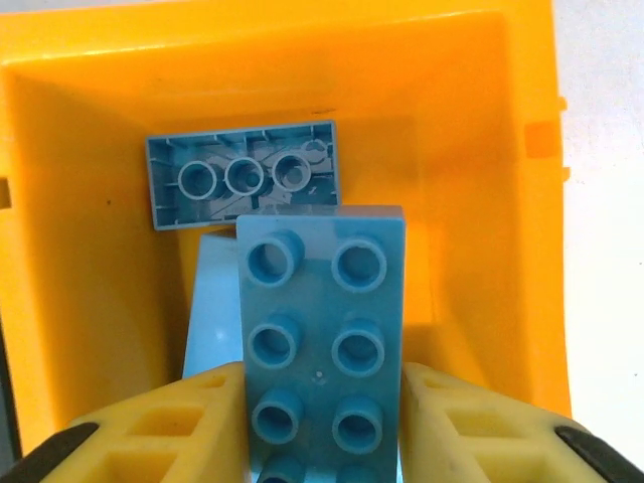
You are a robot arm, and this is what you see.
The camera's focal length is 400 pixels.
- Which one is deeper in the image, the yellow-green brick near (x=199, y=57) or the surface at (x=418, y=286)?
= Yellow-green brick not visible
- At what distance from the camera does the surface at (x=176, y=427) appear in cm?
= 7.3
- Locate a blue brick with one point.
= (x=323, y=322)
